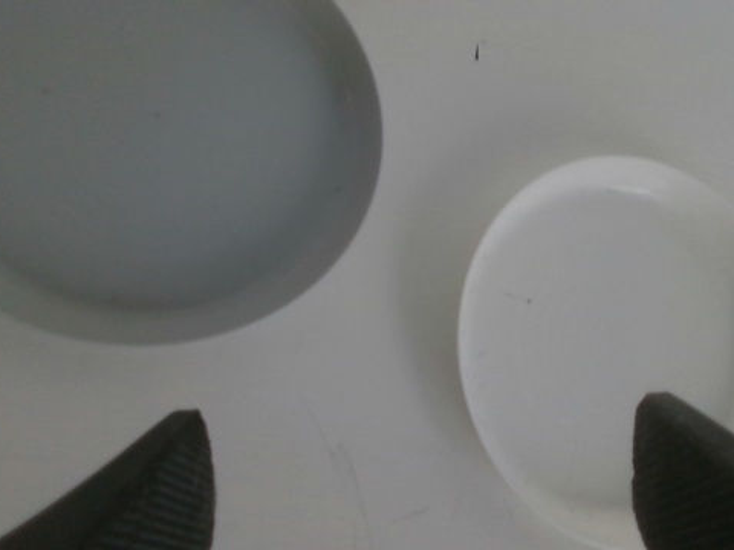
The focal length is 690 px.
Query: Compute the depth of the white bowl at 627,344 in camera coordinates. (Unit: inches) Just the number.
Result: 13.4
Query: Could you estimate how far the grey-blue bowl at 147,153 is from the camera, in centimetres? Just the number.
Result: 29.2
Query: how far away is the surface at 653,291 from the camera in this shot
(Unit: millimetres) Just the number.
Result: 350
